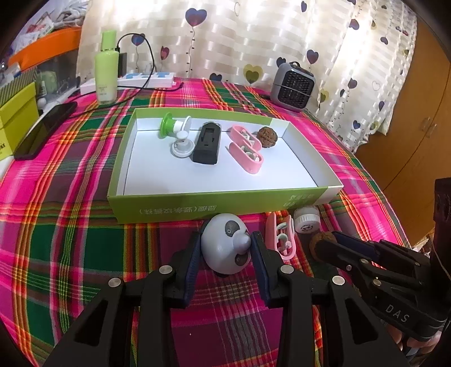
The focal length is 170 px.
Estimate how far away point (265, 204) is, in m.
0.153
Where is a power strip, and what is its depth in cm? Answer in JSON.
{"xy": [161, 82], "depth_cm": 32.9}
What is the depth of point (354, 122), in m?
0.677
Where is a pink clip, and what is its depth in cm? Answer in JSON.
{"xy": [282, 237], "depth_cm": 13.9}
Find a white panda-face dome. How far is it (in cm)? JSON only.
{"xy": [225, 248], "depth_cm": 10.8}
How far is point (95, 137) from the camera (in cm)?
18.2
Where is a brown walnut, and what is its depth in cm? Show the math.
Location: (268, 136)
Endpoints: (261, 127), (273, 146)
Span in the image = √((273 - 261)² + (146 - 127)²) = 22 px
True span ≈ 3.1 cm
Distance from the camera = focal length × true span / span in the image = 170 × 3.1 / 22 = 24.0 cm
